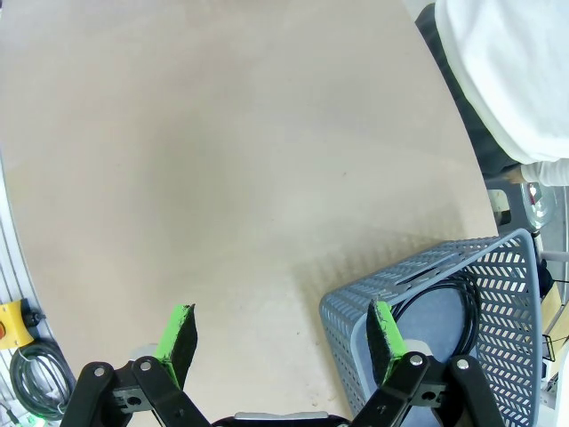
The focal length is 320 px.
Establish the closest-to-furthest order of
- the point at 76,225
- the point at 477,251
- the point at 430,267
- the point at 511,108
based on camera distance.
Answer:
the point at 477,251
the point at 430,267
the point at 76,225
the point at 511,108

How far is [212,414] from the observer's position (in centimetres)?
32.4

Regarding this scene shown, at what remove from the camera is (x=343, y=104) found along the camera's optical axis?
0.362m

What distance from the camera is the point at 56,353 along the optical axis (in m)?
0.397

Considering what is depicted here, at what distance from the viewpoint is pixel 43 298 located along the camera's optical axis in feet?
0.959

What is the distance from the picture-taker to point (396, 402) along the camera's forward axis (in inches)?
2.84

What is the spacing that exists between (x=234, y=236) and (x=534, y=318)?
351 millimetres

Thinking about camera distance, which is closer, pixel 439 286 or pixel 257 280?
pixel 257 280

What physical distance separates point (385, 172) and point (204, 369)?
310 mm

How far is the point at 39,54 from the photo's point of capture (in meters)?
0.294

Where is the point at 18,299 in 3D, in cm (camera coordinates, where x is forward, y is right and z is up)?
(40.4, -46.3, -13.6)

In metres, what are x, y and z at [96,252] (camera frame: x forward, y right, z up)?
(0.308, -0.206, -0.034)

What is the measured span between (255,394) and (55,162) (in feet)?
1.169

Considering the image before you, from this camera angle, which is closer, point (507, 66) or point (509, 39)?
point (509, 39)

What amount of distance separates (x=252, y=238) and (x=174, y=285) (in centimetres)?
9.8

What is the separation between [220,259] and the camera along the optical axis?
0.332m

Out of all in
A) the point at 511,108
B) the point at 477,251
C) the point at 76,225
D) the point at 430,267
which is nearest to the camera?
the point at 477,251

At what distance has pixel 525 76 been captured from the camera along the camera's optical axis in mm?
291

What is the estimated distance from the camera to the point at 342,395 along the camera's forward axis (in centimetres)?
35.2

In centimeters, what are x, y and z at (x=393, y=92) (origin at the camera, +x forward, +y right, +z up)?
(37.5, 13.9, 16.5)

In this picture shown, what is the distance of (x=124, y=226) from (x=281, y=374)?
24.1 centimetres

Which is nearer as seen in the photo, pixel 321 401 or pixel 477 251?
pixel 477 251

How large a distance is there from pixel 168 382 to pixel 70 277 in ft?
0.994
